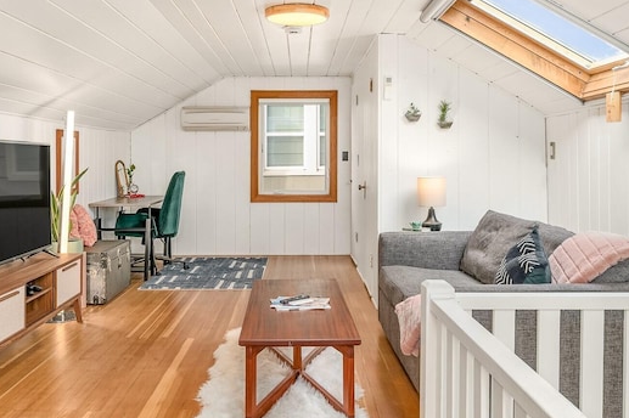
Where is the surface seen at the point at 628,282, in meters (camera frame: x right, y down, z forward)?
(1.33, 0.31, 2.50)

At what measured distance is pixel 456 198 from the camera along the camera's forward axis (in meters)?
4.71

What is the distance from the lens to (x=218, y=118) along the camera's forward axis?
6.88 meters

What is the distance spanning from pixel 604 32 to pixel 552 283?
131cm

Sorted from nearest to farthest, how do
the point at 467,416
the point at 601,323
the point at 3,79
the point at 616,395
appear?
the point at 467,416, the point at 601,323, the point at 616,395, the point at 3,79

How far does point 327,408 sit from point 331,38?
321 centimetres

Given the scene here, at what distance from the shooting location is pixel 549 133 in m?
4.64

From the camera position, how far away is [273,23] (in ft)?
14.0

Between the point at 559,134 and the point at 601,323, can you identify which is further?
the point at 559,134

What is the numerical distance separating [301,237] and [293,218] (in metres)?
0.26

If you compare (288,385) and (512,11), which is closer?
(288,385)

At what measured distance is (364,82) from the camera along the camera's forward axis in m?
5.62

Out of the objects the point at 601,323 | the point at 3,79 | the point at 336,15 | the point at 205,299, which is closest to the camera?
the point at 601,323

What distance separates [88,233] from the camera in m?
4.82

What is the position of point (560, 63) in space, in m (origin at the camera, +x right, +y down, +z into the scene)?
(1.61, -0.96, 3.84)

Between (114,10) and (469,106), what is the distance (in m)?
2.79

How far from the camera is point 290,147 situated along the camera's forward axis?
732 cm

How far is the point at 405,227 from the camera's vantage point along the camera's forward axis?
15.2 ft

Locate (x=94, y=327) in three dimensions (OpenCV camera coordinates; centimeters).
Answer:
(-158, 85, 408)

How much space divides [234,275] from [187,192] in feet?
5.23

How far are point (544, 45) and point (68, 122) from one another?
3.37 m

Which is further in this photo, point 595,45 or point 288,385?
point 595,45

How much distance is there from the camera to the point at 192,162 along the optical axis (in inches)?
278
